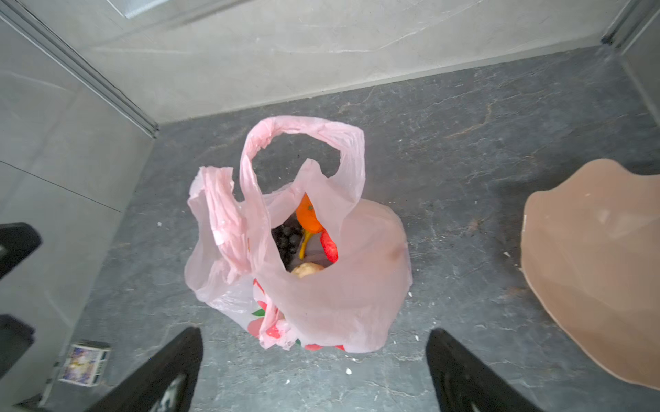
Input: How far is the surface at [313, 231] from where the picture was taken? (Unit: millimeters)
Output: 403
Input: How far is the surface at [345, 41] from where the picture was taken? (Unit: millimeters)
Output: 506
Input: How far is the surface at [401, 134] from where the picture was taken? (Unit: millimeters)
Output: 481
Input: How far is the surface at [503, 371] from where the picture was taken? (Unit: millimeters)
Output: 298
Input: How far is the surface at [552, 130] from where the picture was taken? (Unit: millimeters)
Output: 398
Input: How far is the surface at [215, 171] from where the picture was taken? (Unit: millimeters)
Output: 133
